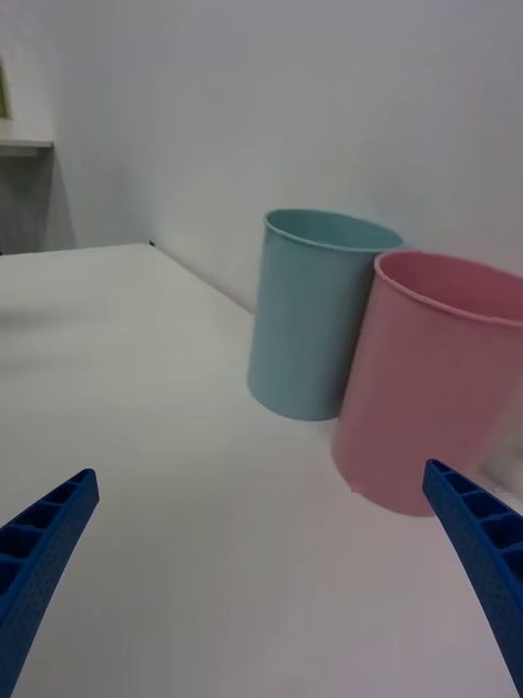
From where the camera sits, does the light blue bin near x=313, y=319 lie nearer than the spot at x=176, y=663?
no
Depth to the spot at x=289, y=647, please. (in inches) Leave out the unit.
12.2
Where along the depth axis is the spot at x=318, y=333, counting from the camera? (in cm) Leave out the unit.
48.5
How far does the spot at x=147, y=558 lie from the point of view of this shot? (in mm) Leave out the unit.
353
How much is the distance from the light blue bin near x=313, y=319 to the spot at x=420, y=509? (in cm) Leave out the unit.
22.2
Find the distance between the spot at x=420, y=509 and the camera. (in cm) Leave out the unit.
42.8
